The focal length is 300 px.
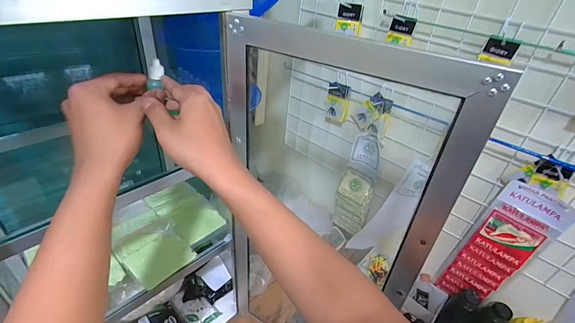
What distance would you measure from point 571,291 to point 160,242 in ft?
2.67

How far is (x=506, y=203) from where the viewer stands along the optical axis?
2.002 ft

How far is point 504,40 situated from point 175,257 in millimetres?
693

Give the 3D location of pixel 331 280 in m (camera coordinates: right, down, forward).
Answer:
(0.044, 0.119, 0.302)

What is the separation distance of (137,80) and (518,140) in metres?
0.67

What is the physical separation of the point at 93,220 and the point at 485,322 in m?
0.83

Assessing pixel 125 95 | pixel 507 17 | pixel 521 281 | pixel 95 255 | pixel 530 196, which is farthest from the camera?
pixel 521 281

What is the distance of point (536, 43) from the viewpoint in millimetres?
512

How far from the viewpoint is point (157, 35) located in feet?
1.81

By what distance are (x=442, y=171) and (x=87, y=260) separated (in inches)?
13.13

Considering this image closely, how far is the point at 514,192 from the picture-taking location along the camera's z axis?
23.46 inches

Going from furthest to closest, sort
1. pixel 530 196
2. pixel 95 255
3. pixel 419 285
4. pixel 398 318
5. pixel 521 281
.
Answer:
pixel 419 285 > pixel 521 281 > pixel 530 196 > pixel 398 318 > pixel 95 255

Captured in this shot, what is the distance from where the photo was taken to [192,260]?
548 millimetres

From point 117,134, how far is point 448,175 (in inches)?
13.11

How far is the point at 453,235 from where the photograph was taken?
2.398ft

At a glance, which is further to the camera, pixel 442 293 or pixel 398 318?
pixel 442 293

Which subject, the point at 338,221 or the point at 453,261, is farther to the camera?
the point at 338,221

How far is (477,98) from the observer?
24.9 cm

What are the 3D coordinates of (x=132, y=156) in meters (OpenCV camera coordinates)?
(-0.165, -0.006, 0.319)

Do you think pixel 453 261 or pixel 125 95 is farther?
pixel 453 261

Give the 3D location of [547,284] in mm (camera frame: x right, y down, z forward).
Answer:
(545, 259, 631)

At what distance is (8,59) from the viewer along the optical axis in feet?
1.77

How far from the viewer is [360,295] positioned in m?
0.31
